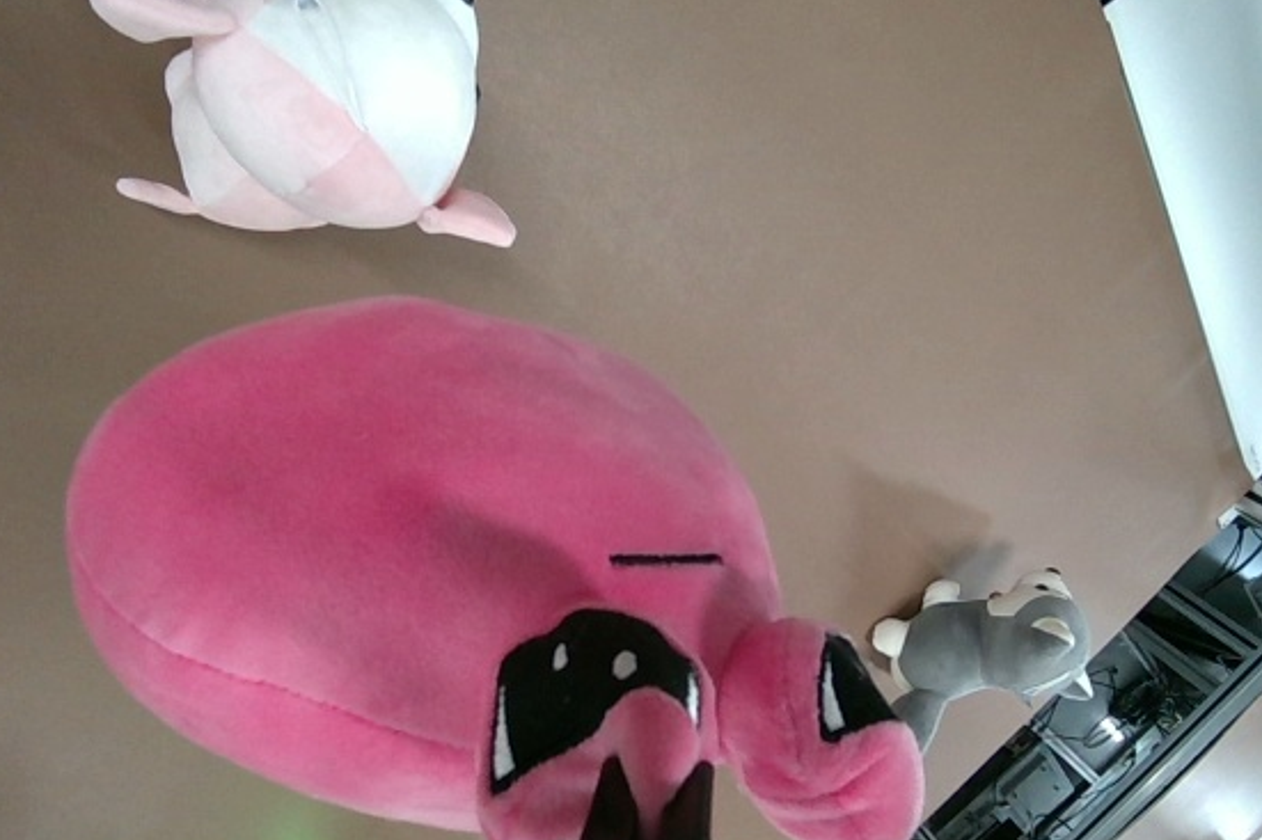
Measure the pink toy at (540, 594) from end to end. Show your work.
Physical span ~ 18.4 cm
Edges: (78, 462), (875, 691)
Span in pixels = sqrt((875 - 78)**2 + (691 - 462)**2) = 829 px
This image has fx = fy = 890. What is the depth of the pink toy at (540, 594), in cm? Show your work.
Distance from the camera = focal length * physical span / span in pixels = 890 * 18.4 / 829 = 19.8 cm
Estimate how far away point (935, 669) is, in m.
0.896
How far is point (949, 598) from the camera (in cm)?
91.6
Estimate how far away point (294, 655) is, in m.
0.188
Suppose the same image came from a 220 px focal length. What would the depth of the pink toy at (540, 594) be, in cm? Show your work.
Distance from the camera = focal length * physical span / span in pixels = 220 * 18.4 / 829 = 4.9 cm
